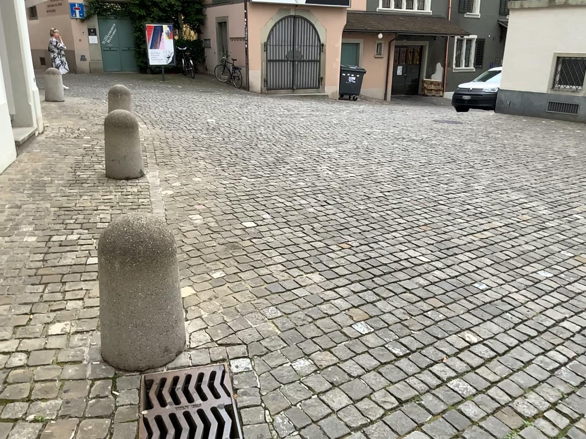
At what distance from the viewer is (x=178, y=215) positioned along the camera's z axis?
13.6ft

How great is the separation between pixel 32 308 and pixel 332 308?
166cm

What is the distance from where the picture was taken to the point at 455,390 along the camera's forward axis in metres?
2.25

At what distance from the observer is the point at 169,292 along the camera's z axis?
223cm

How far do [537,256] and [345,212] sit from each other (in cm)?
165

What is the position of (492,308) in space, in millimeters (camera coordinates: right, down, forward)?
(1263, 551, 3012)

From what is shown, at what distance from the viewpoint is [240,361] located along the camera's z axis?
233 centimetres

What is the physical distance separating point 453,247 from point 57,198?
347 cm

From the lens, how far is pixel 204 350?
7.87 ft

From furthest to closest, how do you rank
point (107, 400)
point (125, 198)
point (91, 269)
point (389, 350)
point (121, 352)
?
point (125, 198) > point (91, 269) > point (389, 350) > point (121, 352) > point (107, 400)

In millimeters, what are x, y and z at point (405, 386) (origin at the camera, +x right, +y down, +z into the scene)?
(539, 768, 2240)

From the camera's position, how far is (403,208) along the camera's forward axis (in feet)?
15.9

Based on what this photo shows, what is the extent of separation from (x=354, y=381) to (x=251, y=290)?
0.96 meters

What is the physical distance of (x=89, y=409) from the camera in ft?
6.45

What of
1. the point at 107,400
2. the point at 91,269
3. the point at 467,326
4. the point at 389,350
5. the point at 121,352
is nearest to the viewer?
the point at 107,400

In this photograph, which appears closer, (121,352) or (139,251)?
(139,251)

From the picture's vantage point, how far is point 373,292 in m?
3.07

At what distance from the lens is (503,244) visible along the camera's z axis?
4098mm

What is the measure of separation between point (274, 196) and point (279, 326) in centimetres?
242

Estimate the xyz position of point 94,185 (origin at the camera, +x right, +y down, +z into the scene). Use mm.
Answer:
(-1914, -341, 4797)

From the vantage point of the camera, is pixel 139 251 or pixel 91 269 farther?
pixel 91 269

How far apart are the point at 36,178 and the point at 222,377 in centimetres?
372
